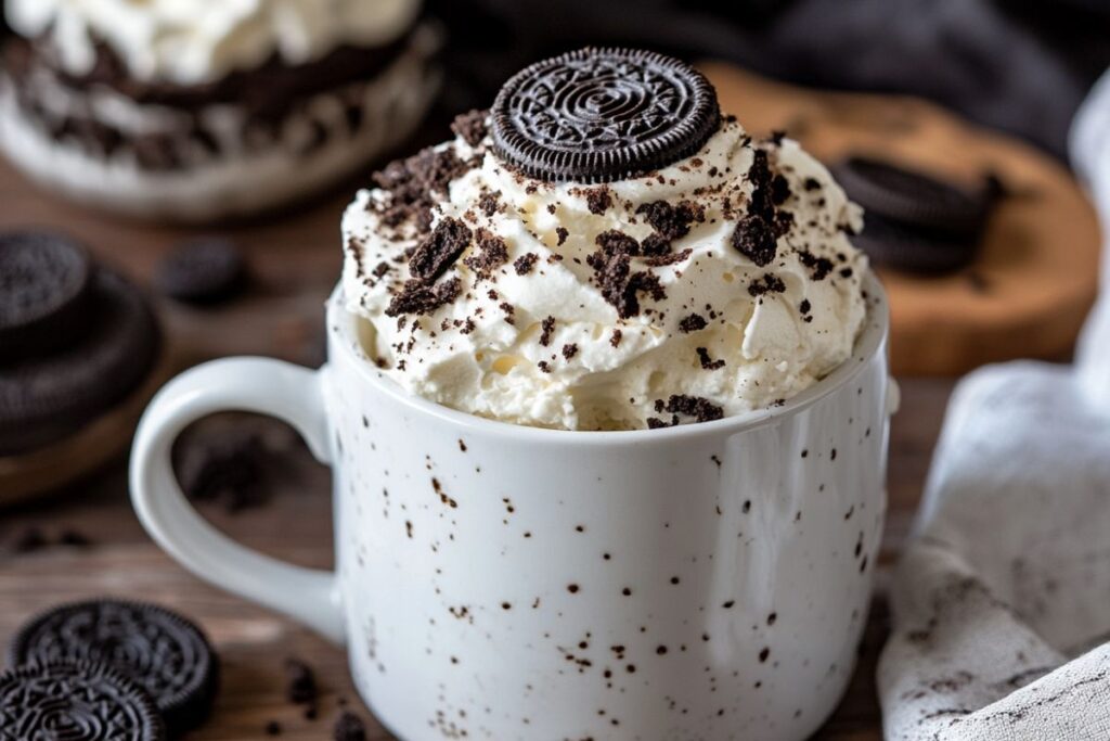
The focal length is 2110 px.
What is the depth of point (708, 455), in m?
0.34
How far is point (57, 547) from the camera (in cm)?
46.3
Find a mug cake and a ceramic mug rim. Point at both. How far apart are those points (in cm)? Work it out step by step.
Mug cake: at (605, 253), depth ~ 35.0 cm
Ceramic mug rim: at (663, 434), depth ~ 34.1 cm
Difference in the image plane ~ 3.1 cm
Depth difference = 35.0 - 34.1 = 0.9 cm
Distance = sqrt(difference in the image plane**2 + depth difference**2) = sqrt(3.1**2 + 0.9**2) = 3.2 cm
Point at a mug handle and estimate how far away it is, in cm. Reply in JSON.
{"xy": [189, 524], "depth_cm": 40.1}
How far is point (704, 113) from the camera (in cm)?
36.1
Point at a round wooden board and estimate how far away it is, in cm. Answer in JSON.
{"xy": [1017, 239], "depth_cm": 57.3}
